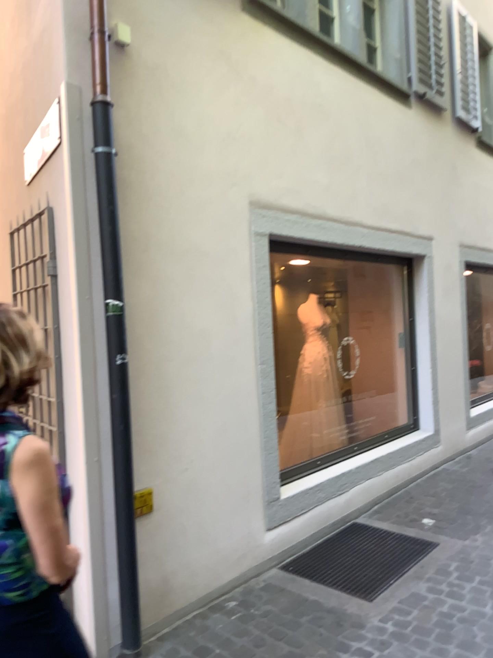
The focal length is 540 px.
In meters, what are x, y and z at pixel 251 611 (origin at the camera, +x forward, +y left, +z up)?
(2.81, -0.02, -1.48)

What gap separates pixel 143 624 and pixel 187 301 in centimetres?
161

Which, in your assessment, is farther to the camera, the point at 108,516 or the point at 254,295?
the point at 254,295

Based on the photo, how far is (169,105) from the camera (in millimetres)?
2830

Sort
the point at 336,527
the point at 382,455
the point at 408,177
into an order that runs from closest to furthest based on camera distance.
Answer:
the point at 336,527
the point at 382,455
the point at 408,177

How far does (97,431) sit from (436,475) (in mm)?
3506

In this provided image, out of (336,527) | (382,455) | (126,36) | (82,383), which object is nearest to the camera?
(82,383)

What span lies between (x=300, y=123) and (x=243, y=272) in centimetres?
123

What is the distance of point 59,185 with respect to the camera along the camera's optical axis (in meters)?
2.45

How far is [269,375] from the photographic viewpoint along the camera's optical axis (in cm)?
341

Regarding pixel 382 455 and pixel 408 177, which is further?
pixel 408 177

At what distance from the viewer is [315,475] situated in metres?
3.90

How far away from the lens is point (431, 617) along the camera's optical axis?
2.69 metres

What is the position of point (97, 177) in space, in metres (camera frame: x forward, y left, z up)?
(2.41, 0.67, 0.67)

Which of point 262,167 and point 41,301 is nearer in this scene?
point 41,301

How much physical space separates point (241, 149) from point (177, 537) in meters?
2.23

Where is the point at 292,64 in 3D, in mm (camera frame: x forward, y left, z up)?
(3668, -306, 1777)

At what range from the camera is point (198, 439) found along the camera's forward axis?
2.93 metres

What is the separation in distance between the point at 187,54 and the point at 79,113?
845 millimetres

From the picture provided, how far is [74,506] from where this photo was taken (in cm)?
263

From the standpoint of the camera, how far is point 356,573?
3.17m

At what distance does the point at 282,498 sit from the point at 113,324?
1765 millimetres

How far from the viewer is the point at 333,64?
4055 millimetres
